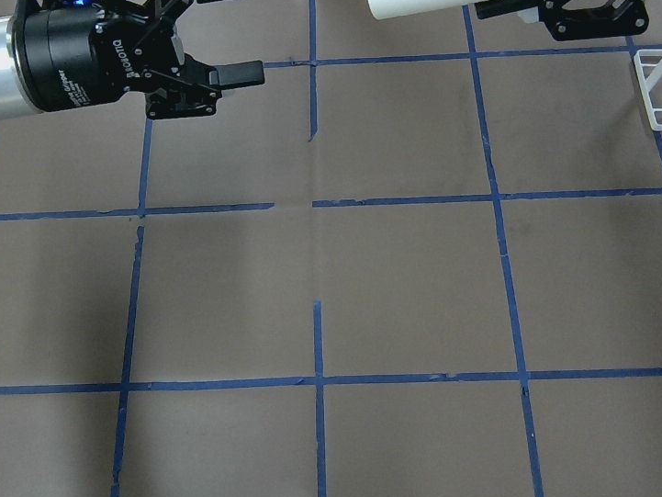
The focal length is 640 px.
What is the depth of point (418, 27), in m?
1.00
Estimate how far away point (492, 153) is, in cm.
90.2
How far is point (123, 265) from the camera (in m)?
0.87
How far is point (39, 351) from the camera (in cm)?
82.0
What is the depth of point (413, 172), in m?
0.90
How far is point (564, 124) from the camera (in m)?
0.91
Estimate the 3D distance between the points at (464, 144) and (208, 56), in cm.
41.1
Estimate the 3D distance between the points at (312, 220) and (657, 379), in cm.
46.4
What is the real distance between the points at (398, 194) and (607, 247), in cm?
27.7
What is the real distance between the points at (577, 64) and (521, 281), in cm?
35.6
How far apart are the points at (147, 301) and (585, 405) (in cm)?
55.4
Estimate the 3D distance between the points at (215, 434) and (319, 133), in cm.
43.5
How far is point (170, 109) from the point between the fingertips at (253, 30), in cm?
10.3
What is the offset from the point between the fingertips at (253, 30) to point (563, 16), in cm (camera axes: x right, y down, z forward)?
20.8, 1.3, -7.7
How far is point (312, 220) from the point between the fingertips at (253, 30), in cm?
40.7
